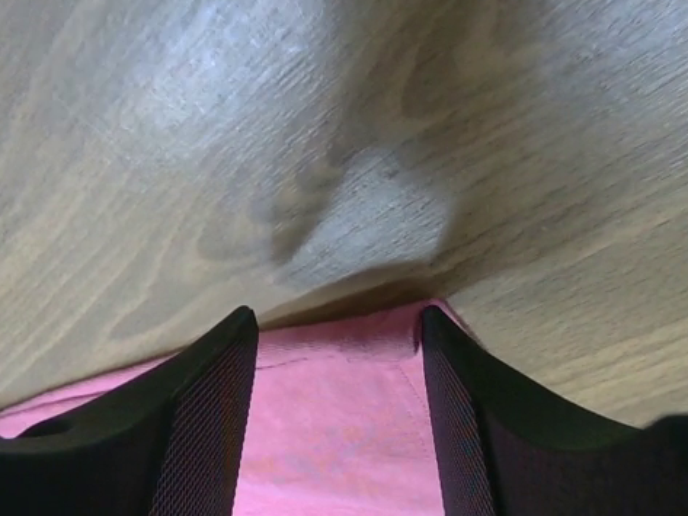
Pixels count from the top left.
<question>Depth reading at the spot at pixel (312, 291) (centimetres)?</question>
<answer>approx. 16.2cm</answer>
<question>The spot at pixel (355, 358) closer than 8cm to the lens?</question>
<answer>nope</answer>
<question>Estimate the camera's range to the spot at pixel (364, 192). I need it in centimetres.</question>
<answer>approx. 13.8cm</answer>
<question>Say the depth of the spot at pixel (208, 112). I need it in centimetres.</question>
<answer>approx. 13.2cm</answer>
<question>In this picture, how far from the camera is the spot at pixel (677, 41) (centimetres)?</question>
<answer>approx. 10.2cm</answer>
